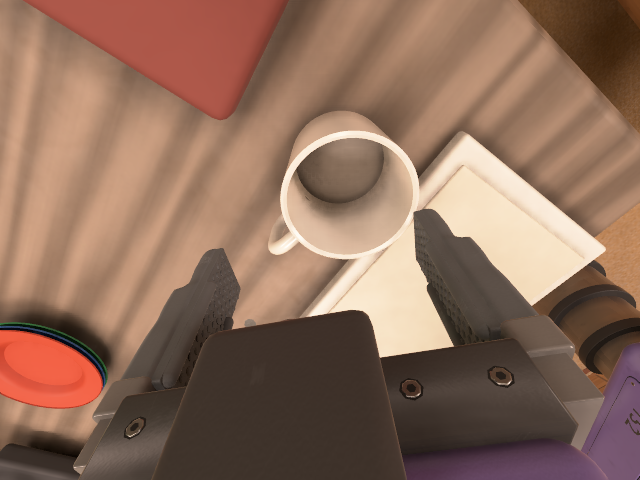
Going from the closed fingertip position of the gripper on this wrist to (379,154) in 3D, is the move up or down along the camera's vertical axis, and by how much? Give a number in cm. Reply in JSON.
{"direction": "up", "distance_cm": 8.1}

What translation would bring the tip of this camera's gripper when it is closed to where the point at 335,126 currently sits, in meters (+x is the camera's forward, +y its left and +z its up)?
(0.035, -0.009, 0.078)

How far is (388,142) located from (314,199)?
11.4 cm

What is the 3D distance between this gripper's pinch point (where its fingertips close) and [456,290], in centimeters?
7.4

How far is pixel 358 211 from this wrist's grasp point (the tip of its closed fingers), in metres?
0.122

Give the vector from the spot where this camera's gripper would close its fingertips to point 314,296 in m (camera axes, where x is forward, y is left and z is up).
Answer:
(0.201, 0.007, -0.060)

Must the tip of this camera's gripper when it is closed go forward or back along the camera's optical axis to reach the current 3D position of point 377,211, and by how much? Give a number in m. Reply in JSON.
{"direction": "forward", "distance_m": 0.093}

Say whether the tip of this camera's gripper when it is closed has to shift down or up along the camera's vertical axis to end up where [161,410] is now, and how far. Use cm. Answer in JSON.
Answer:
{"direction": "down", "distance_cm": 3.3}

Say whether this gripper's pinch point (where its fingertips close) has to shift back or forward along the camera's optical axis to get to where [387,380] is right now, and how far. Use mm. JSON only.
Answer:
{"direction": "back", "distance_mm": 93}

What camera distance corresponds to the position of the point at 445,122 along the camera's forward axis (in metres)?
0.262

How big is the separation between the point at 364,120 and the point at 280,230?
11.0cm

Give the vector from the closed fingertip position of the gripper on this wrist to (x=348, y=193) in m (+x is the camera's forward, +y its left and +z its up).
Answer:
(0.129, -0.026, 0.050)

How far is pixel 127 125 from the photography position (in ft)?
0.843

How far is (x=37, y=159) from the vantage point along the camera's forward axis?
0.270 metres

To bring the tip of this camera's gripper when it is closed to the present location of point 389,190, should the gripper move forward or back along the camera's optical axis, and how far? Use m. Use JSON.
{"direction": "forward", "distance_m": 0.090}

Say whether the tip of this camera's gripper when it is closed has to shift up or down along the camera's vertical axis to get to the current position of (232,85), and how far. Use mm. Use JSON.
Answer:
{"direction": "up", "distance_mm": 114}

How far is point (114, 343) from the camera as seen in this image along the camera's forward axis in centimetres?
39.3

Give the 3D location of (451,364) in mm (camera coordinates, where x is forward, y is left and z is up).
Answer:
(66, -28, -27)

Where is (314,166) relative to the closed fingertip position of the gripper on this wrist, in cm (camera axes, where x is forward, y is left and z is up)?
(11.5, 0.5, 7.2)

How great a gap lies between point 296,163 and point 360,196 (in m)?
0.117
